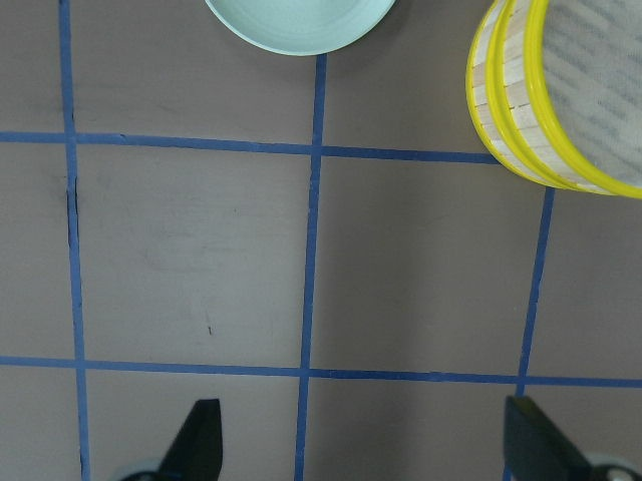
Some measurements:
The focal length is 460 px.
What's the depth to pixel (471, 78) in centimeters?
Estimated at 43.4 cm.

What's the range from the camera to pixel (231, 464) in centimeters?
Somewhere near 52.1 cm.

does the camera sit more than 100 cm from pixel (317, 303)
no

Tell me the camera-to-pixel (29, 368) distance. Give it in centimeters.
That's 49.4 cm.

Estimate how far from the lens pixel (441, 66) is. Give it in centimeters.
Looks like 44.5 cm.

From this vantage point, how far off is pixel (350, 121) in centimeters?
Depth: 45.4 cm.

